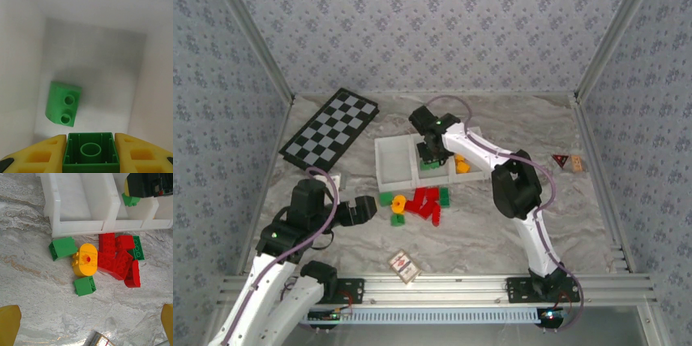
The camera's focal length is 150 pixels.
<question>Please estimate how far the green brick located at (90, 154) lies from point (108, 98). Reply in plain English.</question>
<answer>They're about 7.5 cm apart.</answer>
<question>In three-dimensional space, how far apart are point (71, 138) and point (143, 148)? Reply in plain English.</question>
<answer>My estimate is 4.1 cm.</answer>
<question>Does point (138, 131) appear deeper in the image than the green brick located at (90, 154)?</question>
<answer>Yep</answer>
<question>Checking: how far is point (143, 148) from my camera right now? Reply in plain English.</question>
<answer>It's about 7.0 cm away.</answer>
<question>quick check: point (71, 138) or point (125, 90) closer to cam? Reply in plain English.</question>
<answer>Point (71, 138) sits closer.</answer>
